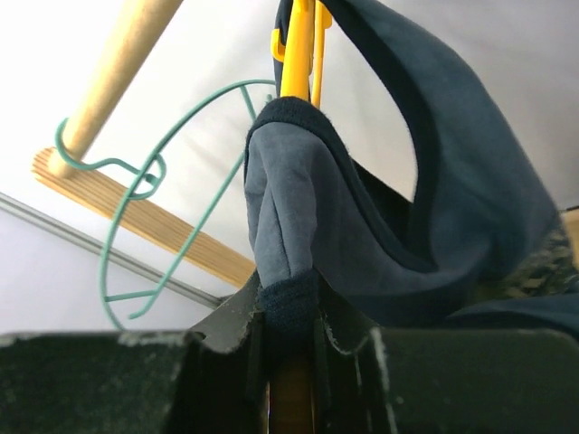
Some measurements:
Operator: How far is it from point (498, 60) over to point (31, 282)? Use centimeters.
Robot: around 106.7 centimeters
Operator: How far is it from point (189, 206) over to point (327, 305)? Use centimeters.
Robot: around 69.6 centimeters
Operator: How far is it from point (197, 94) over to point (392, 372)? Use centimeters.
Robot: around 52.4 centimeters
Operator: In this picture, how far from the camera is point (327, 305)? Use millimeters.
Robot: around 94 millimeters
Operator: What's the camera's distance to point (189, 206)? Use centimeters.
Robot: around 75.0 centimeters
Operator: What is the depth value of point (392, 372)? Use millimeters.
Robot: around 31 millimeters
